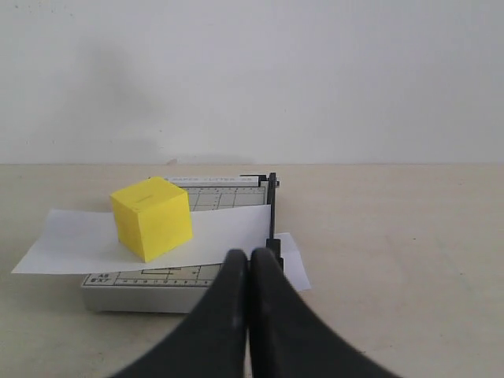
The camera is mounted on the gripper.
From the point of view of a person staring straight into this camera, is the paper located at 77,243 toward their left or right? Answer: right
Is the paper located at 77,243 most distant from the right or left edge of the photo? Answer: right
